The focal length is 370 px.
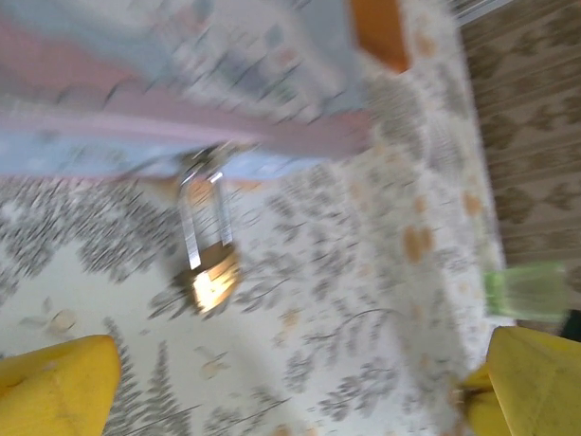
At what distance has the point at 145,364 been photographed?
0.164m

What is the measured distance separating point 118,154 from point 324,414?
8.06 inches

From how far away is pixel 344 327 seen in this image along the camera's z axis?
272 mm

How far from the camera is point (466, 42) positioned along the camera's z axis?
2.371 feet

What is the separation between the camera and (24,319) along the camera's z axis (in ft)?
0.443

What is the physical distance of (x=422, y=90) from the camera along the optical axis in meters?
0.481

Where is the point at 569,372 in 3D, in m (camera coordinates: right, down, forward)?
(0.051, 0.028, 0.067)

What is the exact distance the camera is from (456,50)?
64.8 centimetres

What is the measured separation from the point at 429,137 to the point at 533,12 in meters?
0.407

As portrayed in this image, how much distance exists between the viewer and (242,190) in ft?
0.731

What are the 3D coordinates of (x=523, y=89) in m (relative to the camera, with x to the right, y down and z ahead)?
(0.423, -0.233, 0.655)

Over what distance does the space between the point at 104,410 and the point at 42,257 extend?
7.9 centimetres

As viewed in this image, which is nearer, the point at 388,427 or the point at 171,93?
the point at 171,93

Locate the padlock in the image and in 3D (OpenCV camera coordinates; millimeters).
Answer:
(208, 273), at (-38, 25, 170)

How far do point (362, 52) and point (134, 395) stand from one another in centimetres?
35.4

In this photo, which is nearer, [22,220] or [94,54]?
[94,54]

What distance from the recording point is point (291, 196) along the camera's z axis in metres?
0.254

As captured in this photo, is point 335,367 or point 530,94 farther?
point 530,94
